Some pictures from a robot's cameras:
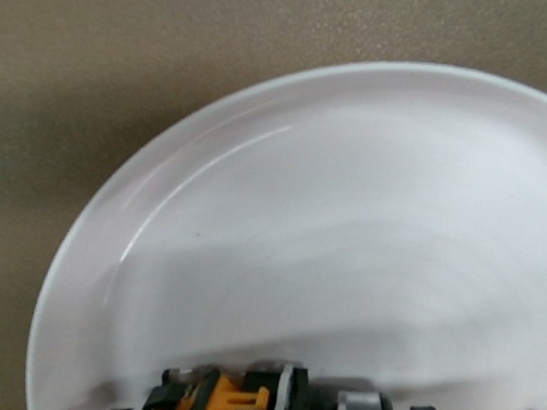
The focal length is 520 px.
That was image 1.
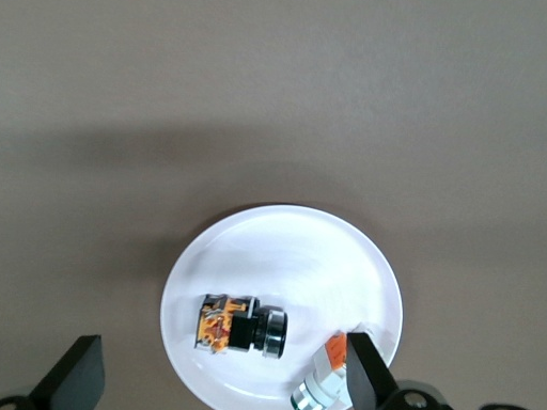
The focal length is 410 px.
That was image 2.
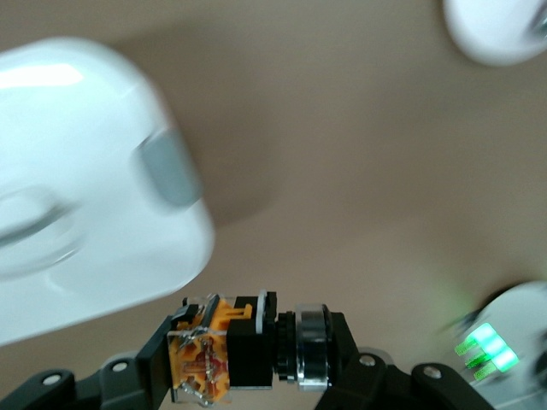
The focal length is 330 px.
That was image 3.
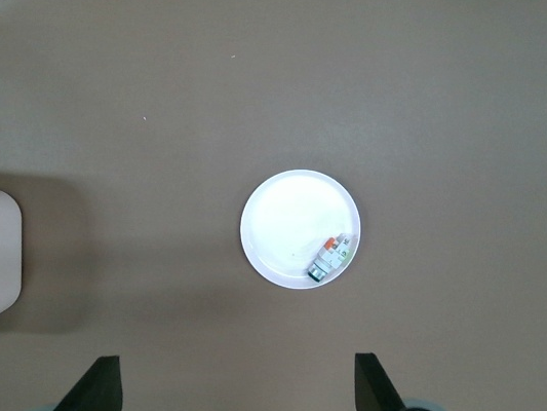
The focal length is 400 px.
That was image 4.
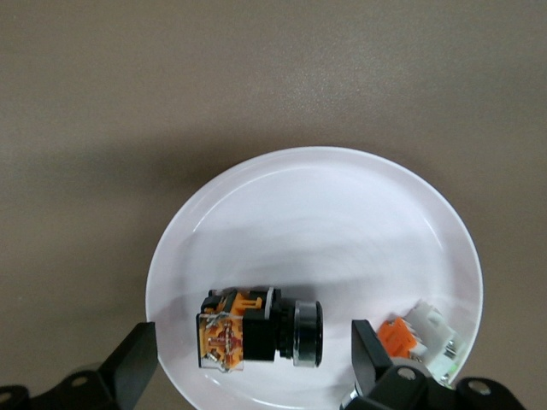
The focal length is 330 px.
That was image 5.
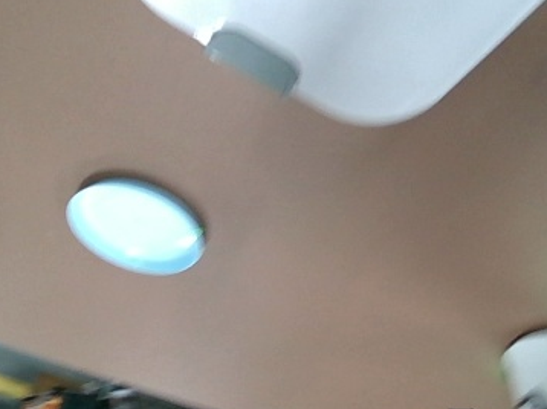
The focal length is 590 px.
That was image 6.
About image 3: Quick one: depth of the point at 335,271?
528 millimetres
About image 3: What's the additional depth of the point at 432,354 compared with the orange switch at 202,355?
504 millimetres
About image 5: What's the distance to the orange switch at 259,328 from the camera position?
173 millimetres
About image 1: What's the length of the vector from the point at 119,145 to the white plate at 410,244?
82 millimetres
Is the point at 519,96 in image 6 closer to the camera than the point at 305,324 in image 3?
nope
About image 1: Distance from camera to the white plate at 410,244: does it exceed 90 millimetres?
yep
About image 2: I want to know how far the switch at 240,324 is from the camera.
308 millimetres
